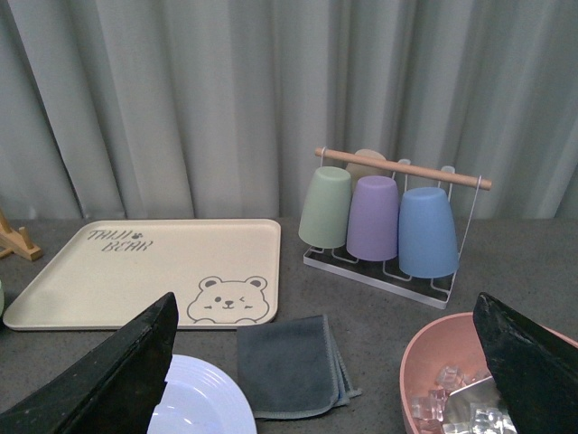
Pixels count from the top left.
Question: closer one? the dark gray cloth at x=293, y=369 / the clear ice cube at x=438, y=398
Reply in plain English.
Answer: The clear ice cube sits closer.

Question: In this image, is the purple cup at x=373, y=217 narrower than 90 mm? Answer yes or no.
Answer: Yes

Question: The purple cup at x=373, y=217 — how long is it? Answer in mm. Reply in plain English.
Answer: Roughly 120 mm.

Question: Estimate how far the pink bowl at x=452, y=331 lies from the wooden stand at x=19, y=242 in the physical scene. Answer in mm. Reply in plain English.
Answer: My estimate is 691 mm.

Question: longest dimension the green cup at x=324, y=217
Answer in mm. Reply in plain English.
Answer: Probably 122 mm.

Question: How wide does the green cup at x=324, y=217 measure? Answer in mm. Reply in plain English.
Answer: Just about 68 mm.

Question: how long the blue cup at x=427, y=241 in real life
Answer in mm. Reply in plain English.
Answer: 119 mm, roughly.

